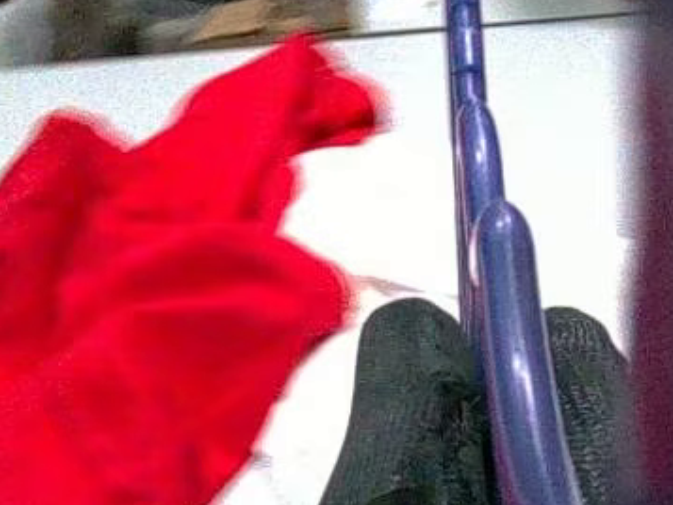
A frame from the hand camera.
For this image, determine the depth of the surface at (168, 485). In meters, please. No need to be exact. Digits only.
Answer: 0.34
For this image, determine the depth of the surface at (672, 355). In meters, please. No need to be exact. Digits only.
Answer: 0.07
For this image, determine the depth of the surface at (308, 266). In meters, please. No need to be exact. Digits only.
Answer: 0.43
For this image, determine the depth of the surface at (19, 302). In meters, please. No need to be exact. Digits only.
Answer: 0.44
For this image, determine the depth of the surface at (549, 423). In meters, please. No need to be exact. Digits only.
Answer: 0.07
